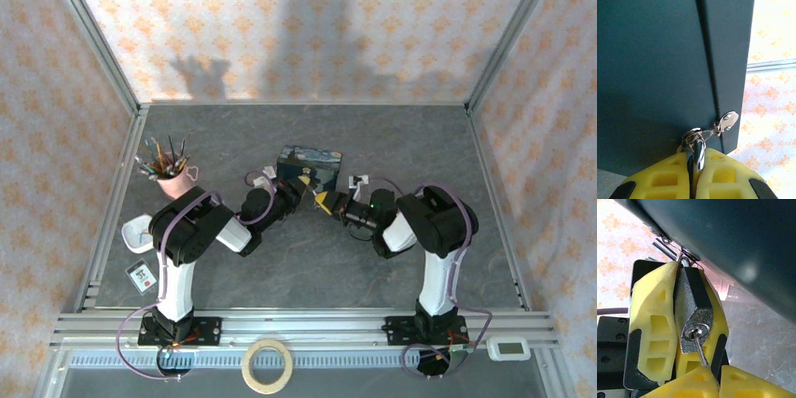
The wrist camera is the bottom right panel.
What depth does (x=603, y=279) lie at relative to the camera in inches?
28.46

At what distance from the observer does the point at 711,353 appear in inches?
4.95

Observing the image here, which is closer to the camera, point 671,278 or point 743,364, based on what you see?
point 671,278

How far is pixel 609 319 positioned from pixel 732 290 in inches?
11.47

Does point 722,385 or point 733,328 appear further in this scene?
point 733,328

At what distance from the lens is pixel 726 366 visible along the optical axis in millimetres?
88

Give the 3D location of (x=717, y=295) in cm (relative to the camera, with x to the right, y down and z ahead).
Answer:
(1.2, -0.1, 12.5)

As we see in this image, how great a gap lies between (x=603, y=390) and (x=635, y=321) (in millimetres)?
68

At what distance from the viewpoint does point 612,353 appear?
16.2 cm

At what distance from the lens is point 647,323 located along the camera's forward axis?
0.368 ft

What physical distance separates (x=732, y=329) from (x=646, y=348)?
0.299 m

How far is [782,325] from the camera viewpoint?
0.692 ft

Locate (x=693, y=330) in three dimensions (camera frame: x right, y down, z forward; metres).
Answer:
(-0.001, 0.014, 0.099)

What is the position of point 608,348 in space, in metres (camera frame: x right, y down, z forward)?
(-0.061, 0.035, 0.163)

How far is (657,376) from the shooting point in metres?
0.125

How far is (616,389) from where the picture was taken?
6.01 inches

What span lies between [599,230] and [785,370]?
27.97 inches

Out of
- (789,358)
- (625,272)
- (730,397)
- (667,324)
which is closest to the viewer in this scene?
(730,397)

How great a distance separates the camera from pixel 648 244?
734mm

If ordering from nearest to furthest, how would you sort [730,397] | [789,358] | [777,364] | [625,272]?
[730,397] → [789,358] → [777,364] → [625,272]

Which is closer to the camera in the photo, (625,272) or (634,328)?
(634,328)

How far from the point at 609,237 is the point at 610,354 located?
64.6 centimetres

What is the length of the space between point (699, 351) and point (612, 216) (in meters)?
0.735
